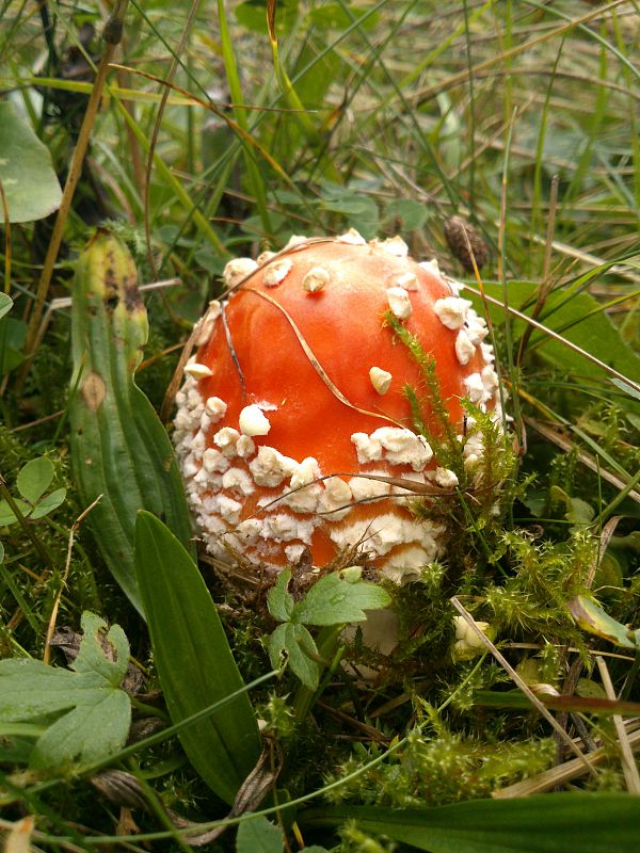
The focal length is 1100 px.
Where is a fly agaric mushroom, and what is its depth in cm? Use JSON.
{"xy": [324, 403], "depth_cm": 21.2}
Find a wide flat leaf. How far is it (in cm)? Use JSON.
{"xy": [193, 659], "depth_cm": 18.6}
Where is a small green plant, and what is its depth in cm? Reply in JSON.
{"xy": [318, 612], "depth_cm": 18.4}
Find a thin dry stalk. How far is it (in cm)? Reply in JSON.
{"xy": [520, 683], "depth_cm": 18.6}
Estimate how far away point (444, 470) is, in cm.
21.4
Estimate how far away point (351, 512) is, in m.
0.208
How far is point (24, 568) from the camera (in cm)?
22.1
